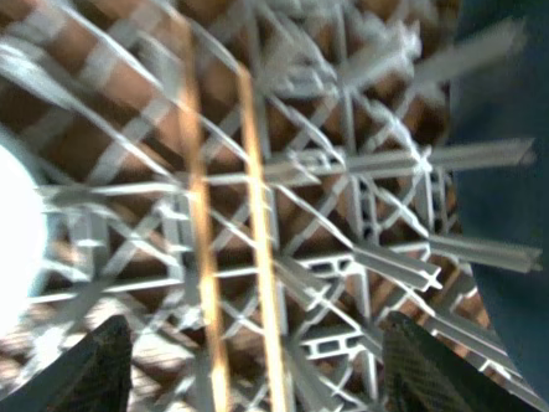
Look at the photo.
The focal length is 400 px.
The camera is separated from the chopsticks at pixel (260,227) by 9.5 inches.
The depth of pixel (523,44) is 7.4 inches.
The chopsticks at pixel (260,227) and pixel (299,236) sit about 1.1 inches from each other.
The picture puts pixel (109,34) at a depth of 8.8 inches.
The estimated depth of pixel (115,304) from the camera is 9.0 inches.
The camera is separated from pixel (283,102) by 9.6 inches.
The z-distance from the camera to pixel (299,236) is 10.0 inches.
